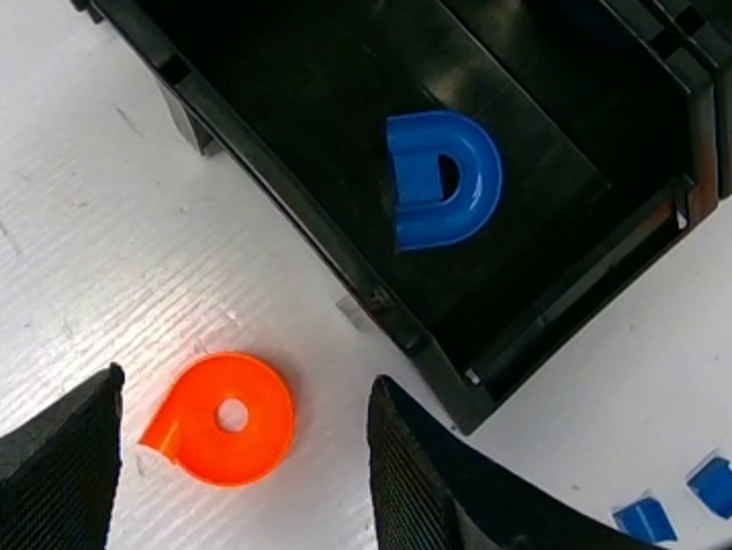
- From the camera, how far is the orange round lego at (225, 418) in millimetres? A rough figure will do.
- 290 mm.
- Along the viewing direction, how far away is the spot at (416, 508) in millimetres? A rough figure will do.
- 99 mm.
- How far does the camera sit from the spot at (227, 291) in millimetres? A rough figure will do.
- 302 mm.
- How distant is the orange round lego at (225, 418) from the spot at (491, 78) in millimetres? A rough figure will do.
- 164 mm.
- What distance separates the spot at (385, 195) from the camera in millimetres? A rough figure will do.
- 308 mm.
